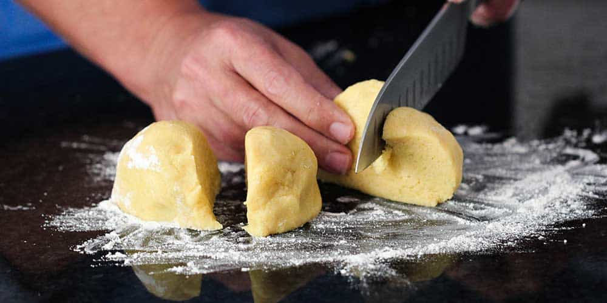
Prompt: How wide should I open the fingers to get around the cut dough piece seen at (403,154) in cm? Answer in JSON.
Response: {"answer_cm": 5.9}

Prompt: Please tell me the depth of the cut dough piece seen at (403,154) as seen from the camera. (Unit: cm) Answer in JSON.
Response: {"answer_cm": 63.5}

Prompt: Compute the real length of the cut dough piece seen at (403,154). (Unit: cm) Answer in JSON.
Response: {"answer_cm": 9.0}

